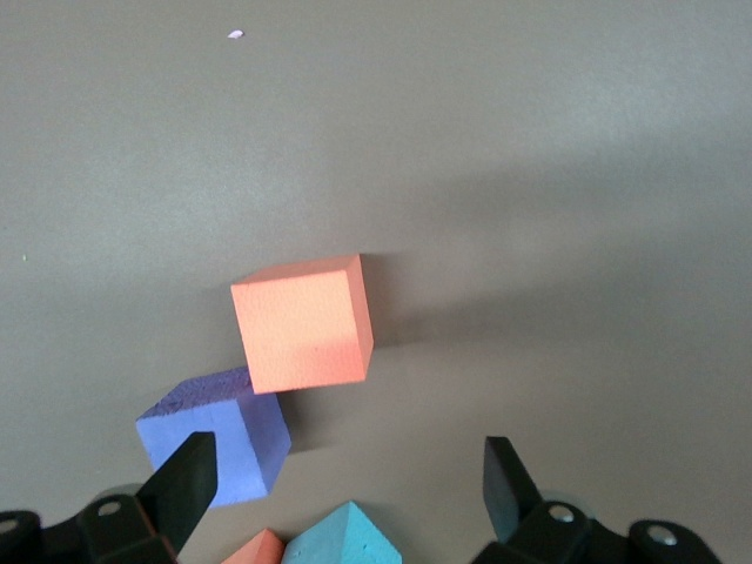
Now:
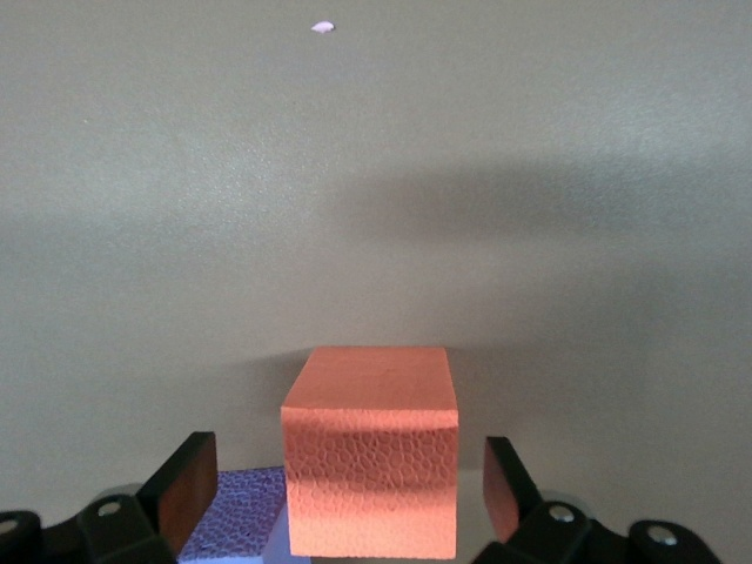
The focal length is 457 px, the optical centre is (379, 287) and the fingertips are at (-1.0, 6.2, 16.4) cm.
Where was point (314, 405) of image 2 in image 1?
[253, 283]
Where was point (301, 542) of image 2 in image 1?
[259, 381]
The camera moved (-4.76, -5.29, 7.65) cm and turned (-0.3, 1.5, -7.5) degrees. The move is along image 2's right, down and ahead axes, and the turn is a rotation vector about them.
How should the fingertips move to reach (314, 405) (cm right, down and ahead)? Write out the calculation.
Match in image 1: (253, 283)
Lens distortion: small
Corrected for the turn = (253, 283) rotated by (0.3, -1.5, 7.5) degrees = (242, 263)
Parallax in y = 263 - 405 = -142 px
Pixels from centre = 263 - 287 = -24 px
Depth = (focal length · move down - pixels from centre · move ahead) / parallax = (457 · (-5.29) - (-24) · 7.65) / (-142) = (-2417.53 - (-183.6)) / (-142) = -2233.93 / (-142) = 15.7 cm
Right of the camera = (x - centre x) · depth / focal length = (314 - 379) · 15.7 / 457 = -2.2 cm
Down from the camera = (y - centre y) · depth / focal length = (405 - 287) · 15.7 / 457 = 4.1 cm
Offset = (right, down, depth) - fingertips = (-2.2, 4.1, 15.7) - (-1.0, 6.2, 16.4) = (-1.2, -2.1, -0.7) cm
Between the fingers? no
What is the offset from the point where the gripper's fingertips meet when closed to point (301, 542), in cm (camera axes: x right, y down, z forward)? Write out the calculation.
Match in image 1: (259, 381)
Lens distortion: small
Corrected for the turn = (259, 381) rotated by (0.3, -1.5, 7.5) degrees = (235, 362)
Parallax in y = 362 - 542 = -180 px
Pixels from centre = 362 - 287 = 75 px
Depth = (focal length · move down - pixels from centre · move ahead) / parallax = (457 · (-5.29) - 75 · 7.65) / (-180) = (-2417.53 - 573.75) / (-180) = -2991.28 / (-180) = 16.6 cm
Right of the camera ≈ -2.9 cm
Down from the camera ≈ 9.4 cm
Offset = (right, down, depth) - fingertips = (-2.9, 9.4, 16.6) - (-1.0, 6.2, 16.4) = (-1.9, 3.2, 0.2) cm
Between the fingers? no
